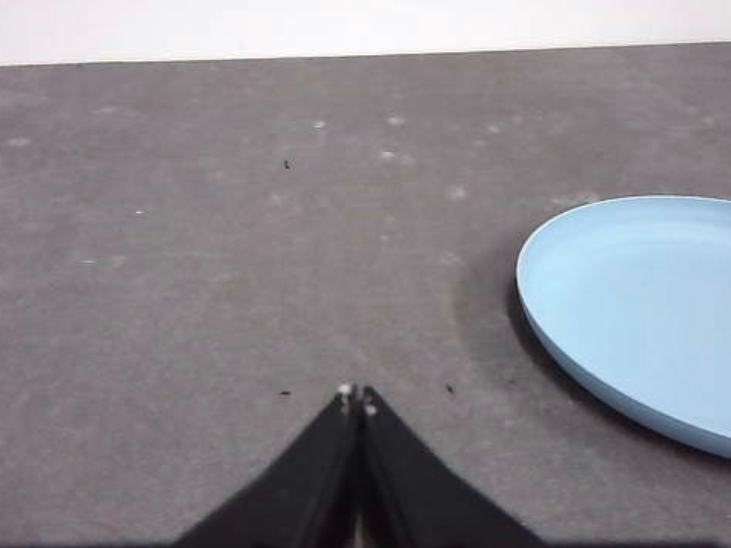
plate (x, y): column 691, row 316
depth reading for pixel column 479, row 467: 27.1 centimeters
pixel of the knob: not visible
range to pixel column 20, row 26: 70.6 centimeters
